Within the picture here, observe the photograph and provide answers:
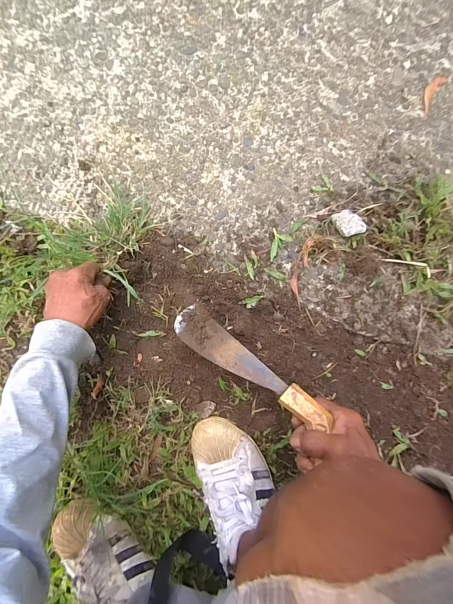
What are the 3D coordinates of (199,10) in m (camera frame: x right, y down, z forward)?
(-0.050, -0.538, 0.513)

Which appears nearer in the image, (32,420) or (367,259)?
(32,420)

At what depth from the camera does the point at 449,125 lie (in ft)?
1.581

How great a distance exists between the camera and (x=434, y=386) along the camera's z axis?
0.469m

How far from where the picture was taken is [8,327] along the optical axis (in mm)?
466

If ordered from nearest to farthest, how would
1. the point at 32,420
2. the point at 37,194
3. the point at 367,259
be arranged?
the point at 32,420
the point at 367,259
the point at 37,194

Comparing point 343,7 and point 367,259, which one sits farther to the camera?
point 343,7

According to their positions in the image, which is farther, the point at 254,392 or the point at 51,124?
the point at 51,124

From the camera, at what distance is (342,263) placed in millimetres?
471

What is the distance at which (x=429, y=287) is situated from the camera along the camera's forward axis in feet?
1.460

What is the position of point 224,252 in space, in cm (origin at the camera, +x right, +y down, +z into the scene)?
(-0.3, -8.5, 47.8)

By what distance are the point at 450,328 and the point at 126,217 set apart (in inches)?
22.52

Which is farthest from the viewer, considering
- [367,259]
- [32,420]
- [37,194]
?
[37,194]

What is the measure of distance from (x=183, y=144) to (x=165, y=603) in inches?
25.74

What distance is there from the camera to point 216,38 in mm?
508

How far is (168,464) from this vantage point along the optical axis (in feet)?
1.481

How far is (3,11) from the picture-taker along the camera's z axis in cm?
53.1

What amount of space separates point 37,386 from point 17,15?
701 millimetres

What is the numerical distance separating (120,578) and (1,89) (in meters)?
0.832

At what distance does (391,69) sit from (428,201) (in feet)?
0.852

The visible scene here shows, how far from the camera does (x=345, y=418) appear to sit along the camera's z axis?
1.055 feet

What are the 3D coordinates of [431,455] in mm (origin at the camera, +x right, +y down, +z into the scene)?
(323, 242, 438)

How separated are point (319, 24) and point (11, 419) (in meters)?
0.763
